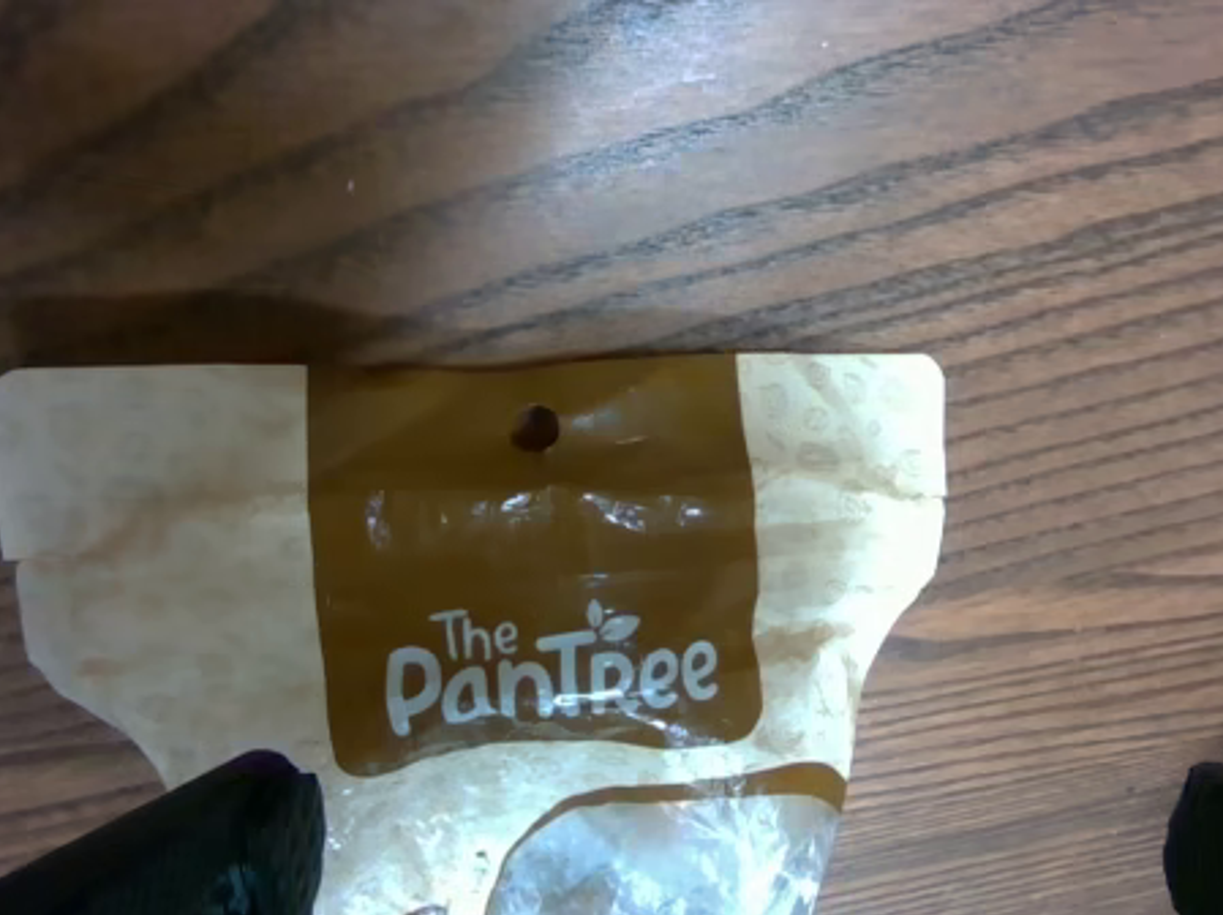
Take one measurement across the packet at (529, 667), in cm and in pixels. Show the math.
Real size ≈ 13.9 cm
Endpoints: (44, 672), (867, 664)
Size in the image = √((867 - 44)² + (672 - 664)²) = 823 px
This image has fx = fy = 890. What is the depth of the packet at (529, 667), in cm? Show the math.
Distance from the camera = focal length · real size / size in the image = 890 · 13.9 / 823 = 15.0 cm
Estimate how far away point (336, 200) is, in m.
0.135
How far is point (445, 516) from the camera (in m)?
0.136
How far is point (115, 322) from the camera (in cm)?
13.5
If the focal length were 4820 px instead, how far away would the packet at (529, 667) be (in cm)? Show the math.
Distance from the camera = focal length · real size / size in the image = 4820 · 13.9 / 823 = 81.4 cm
